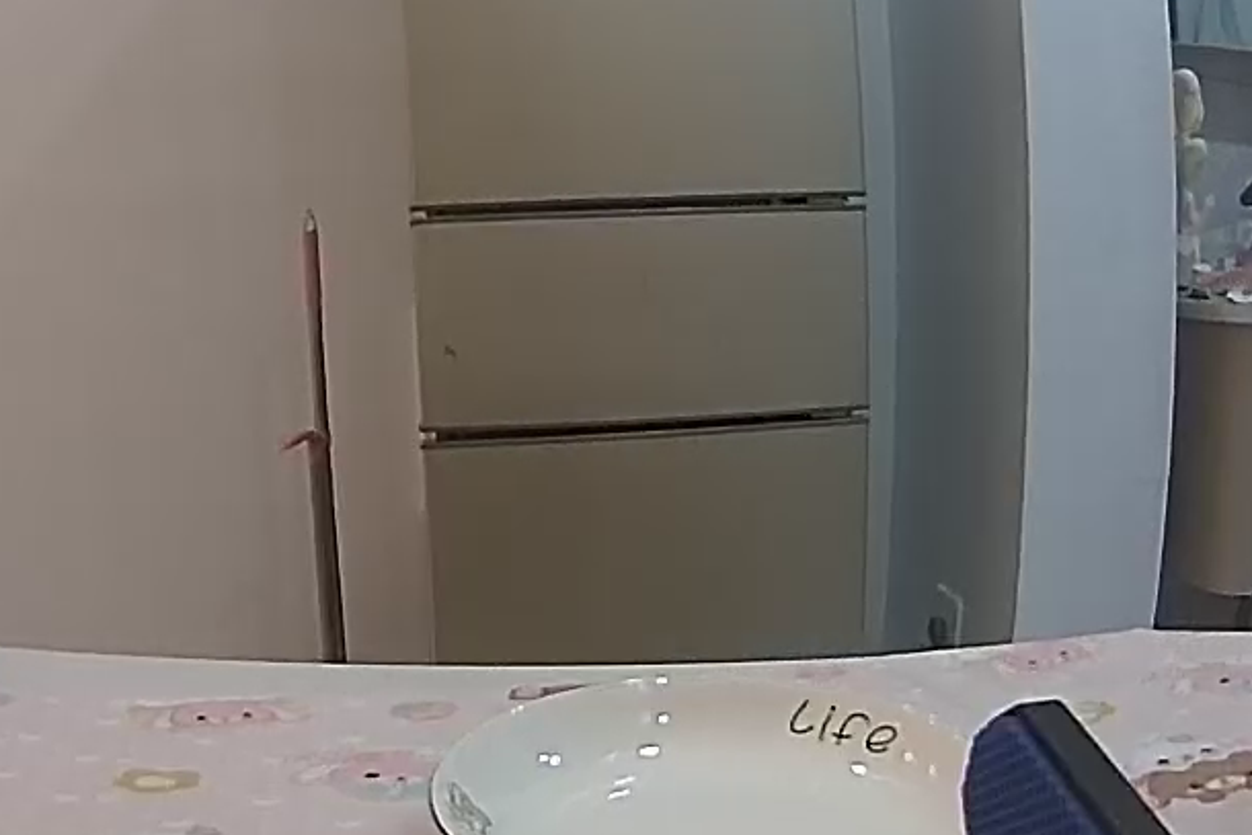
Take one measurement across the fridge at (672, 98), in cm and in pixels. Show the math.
Real span ≈ 51.3 cm
Endpoints: (410, 108), (859, 91)
Span in pixels = √((859 - 410)² + (108 - 91)²) = 449 px
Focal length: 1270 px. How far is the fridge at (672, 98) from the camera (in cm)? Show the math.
Distance from the camera = focal length × real span / span in pixels = 1270 × 51.3 / 449 = 145.1 cm
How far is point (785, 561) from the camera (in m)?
1.407
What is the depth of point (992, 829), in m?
0.095
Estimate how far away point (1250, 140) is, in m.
1.885
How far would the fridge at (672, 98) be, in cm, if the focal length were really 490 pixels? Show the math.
Distance from the camera = focal length × real span / span in pixels = 490 × 51.3 / 449 = 56.0 cm
